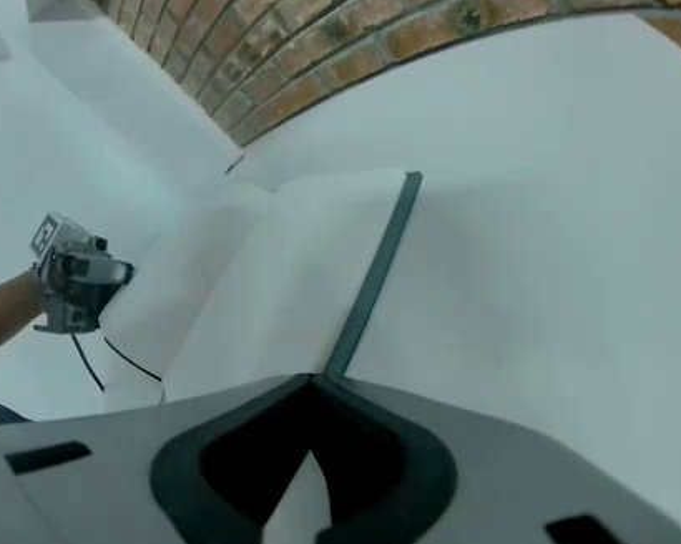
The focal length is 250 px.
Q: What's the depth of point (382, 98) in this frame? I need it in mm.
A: 268 millimetres.
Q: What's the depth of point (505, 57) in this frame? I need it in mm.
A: 179 millimetres.
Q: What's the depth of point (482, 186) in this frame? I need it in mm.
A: 131 millimetres.
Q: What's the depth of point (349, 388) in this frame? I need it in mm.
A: 94 millimetres.
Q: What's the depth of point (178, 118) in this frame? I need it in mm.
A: 491 millimetres.
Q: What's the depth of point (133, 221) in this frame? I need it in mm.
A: 472 millimetres.
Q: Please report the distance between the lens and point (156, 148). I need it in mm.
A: 474 millimetres.
